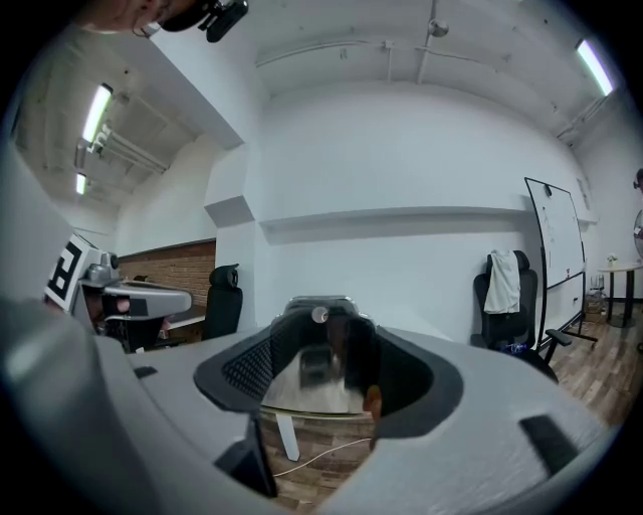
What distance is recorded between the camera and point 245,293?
0.971 metres

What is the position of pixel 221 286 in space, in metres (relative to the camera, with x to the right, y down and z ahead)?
(-0.661, 0.207, 0.876)

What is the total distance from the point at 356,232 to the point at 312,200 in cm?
37.9

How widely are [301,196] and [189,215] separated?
127.9 cm

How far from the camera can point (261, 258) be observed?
1065mm

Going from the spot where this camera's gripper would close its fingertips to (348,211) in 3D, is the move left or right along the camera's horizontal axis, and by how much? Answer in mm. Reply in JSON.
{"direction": "right", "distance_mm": 172}

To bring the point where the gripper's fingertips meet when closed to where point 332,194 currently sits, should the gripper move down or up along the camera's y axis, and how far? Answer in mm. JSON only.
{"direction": "up", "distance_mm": 452}

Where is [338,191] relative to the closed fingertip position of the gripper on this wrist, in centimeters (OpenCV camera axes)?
(11.0, -47.2, 85.6)

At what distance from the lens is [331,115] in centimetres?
106.5

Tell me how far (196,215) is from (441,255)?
2183 millimetres

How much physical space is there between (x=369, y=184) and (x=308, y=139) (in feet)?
2.146

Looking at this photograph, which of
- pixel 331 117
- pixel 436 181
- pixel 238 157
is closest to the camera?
pixel 436 181

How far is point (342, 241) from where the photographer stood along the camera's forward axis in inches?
42.57

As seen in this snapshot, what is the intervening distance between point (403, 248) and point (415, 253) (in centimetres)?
9.6

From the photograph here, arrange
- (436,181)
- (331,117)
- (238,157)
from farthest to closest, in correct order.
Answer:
(331,117)
(238,157)
(436,181)

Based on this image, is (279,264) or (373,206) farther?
(279,264)

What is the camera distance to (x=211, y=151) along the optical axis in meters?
1.321

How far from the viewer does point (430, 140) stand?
877 mm

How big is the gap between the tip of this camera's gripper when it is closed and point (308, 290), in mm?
1008

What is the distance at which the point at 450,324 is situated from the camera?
0.872 metres

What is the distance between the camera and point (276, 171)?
1.080 m

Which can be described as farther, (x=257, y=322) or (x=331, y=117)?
(x=331, y=117)

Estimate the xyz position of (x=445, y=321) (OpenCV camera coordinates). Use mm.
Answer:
(905, 492, 884)

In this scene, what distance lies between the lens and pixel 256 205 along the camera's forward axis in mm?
1039

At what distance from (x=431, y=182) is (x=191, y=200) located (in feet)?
7.234

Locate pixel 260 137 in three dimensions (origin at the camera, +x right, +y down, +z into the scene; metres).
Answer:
(-0.574, -1.089, 1.145)

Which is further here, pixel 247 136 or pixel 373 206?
pixel 247 136
